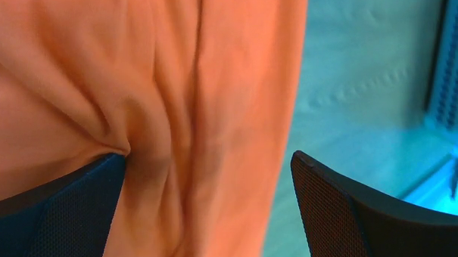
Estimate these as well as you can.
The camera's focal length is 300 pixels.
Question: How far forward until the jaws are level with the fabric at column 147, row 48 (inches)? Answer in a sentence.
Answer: The gripper's remaining advance to be level with the fabric at column 147, row 48 is 1.4 inches.

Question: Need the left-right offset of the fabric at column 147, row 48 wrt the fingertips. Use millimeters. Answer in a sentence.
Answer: To be in line with the fabric at column 147, row 48, the fingertips should slide 27 millimeters left.

